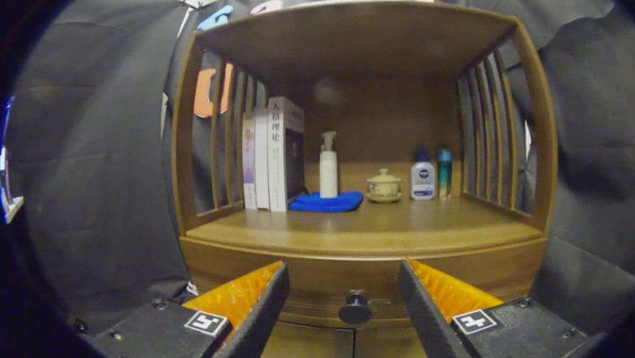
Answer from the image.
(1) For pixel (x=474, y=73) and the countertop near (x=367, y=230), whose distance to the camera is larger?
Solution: Comparing how far pixel (x=474, y=73) and the countertop near (x=367, y=230) are from the camera, the farther is pixel (x=474, y=73).
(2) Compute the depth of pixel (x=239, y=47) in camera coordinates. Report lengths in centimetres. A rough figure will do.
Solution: The range from the camera to pixel (x=239, y=47) is 38 cm.
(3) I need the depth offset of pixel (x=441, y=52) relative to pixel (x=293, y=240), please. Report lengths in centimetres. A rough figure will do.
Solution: In this image, pixel (x=441, y=52) is behind pixel (x=293, y=240) by roughly 7 cm.
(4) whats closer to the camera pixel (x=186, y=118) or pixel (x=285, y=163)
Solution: Between pixel (x=186, y=118) and pixel (x=285, y=163), the one that comes first in depth is pixel (x=186, y=118).
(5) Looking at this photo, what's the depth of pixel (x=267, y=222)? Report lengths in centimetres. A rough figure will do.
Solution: The depth of pixel (x=267, y=222) is 38 cm.
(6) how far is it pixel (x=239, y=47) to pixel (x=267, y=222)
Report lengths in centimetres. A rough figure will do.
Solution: Pixel (x=239, y=47) and pixel (x=267, y=222) sit about 39 cm from each other.
